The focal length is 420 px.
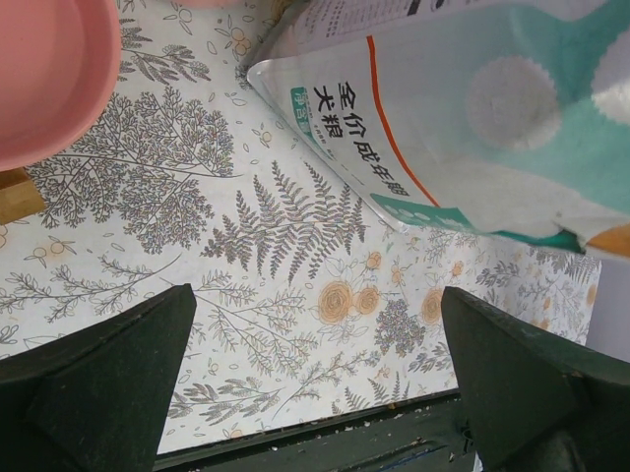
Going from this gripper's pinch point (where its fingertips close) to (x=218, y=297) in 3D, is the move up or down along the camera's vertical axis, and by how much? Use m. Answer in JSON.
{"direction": "down", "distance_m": 0.025}

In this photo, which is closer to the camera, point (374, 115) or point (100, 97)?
point (100, 97)

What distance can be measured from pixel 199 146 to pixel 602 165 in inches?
9.20

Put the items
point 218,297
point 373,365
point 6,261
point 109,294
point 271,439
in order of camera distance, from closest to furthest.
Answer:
point 6,261 → point 109,294 → point 218,297 → point 271,439 → point 373,365

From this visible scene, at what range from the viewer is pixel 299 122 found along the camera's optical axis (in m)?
0.291

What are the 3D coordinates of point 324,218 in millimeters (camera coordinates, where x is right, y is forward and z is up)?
(8, 364, 15)

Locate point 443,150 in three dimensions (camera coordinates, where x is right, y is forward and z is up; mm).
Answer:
(68, 223, 45)

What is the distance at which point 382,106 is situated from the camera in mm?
230

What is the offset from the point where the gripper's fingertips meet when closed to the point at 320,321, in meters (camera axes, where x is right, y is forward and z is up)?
(0.005, 0.229, -0.056)

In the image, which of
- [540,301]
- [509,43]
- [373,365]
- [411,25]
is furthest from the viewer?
[540,301]

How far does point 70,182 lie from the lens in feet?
0.815

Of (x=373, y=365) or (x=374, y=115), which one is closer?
(x=374, y=115)

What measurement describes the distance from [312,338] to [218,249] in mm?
125

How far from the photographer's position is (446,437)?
0.529 metres

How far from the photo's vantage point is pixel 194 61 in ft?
0.919

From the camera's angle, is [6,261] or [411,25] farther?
[6,261]

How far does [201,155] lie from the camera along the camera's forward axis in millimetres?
292

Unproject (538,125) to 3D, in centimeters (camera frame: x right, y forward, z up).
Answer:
(9.6, 17.9, 4.7)

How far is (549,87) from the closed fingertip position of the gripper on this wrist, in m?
0.125

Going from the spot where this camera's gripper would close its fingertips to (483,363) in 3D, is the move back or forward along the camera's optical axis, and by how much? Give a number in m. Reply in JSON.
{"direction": "back", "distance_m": 0.040}

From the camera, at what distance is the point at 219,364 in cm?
32.4

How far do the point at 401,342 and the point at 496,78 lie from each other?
0.328 m

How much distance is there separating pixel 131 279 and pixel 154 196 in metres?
0.057

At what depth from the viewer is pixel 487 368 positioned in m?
0.106

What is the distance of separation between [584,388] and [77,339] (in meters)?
0.100

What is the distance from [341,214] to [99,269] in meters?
0.196

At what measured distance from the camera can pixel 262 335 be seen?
1.129ft
